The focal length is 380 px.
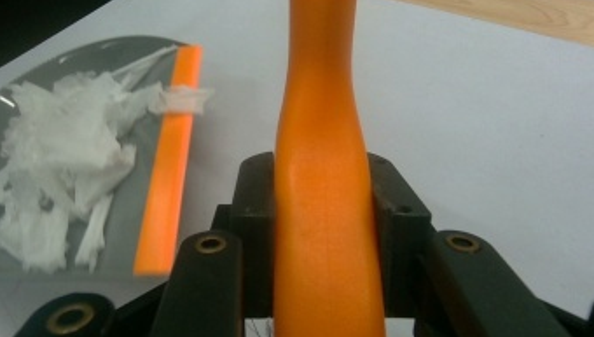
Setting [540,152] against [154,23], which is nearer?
[540,152]

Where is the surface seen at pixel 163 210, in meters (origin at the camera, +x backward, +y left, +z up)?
(-0.179, 0.064, -0.020)

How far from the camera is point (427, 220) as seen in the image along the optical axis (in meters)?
0.07

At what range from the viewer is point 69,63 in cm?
26.0

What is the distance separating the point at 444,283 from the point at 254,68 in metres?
0.29

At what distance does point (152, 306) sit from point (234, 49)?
1.046 ft

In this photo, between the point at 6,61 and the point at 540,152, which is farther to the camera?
the point at 6,61

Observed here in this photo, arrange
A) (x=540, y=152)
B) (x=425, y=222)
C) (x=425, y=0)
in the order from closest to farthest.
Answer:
1. (x=425, y=222)
2. (x=540, y=152)
3. (x=425, y=0)

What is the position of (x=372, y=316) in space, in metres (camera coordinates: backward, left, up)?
(-0.072, -0.014, -0.028)

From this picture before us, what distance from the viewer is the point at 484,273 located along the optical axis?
0.208 feet

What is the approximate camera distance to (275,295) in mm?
76

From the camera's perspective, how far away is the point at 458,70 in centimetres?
29.0

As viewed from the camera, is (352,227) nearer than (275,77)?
Yes

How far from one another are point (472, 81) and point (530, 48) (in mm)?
57

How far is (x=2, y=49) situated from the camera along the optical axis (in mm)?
427

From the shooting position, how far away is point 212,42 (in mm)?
365

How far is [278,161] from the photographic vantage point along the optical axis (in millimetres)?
92

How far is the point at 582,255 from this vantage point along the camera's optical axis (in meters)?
0.20

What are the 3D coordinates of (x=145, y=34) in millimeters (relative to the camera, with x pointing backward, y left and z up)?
(-396, 162, 144)

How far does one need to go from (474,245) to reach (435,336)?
0.71 inches

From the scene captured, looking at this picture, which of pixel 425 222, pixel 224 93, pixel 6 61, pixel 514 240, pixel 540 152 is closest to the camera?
pixel 425 222

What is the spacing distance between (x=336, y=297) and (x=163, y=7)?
1.448 ft
